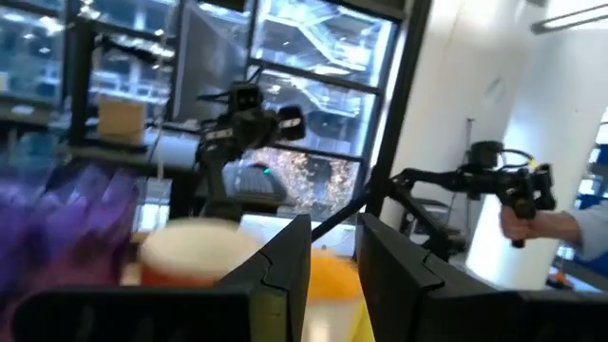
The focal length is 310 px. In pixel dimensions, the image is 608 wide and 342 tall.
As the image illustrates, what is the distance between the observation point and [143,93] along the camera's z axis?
5.552 ft

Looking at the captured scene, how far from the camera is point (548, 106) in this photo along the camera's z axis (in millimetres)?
2683

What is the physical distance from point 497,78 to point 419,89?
2.697ft

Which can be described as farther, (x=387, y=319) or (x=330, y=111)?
(x=330, y=111)

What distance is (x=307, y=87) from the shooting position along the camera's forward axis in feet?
10.046

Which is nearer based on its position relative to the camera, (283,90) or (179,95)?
(179,95)

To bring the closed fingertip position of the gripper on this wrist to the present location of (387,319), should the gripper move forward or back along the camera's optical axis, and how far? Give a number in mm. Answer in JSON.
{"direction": "back", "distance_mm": 35}

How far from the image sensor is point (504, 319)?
0.121ft

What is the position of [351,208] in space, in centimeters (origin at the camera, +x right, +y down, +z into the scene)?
(11.1, 8.2, 75.6)

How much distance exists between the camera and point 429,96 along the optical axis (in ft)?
9.353

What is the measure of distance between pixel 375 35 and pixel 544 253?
251.6 centimetres

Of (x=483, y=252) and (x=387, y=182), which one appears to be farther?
(x=483, y=252)

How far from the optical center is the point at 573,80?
256.5cm

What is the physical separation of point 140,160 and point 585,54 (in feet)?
10.989

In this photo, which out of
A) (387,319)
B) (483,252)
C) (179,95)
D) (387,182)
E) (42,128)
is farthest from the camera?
(483,252)

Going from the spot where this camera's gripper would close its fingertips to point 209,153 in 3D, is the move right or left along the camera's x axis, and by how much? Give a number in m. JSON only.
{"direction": "left", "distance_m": 0.170}

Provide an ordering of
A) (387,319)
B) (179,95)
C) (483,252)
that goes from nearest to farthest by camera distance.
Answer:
(387,319) → (179,95) → (483,252)

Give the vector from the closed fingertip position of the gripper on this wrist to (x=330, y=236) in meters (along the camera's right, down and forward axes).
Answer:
(0.052, 0.142, 0.701)

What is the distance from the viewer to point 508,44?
288.0 cm

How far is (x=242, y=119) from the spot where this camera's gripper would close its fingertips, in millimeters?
431

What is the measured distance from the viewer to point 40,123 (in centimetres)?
185.1

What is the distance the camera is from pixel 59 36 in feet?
7.148

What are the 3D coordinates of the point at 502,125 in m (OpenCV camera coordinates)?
(1.950, -0.490, 3.046)

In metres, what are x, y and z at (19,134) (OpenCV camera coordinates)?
(-1.716, -0.242, 1.821)

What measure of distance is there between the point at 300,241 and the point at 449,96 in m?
3.211

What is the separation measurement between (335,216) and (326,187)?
7.976ft

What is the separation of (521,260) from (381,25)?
254.1cm
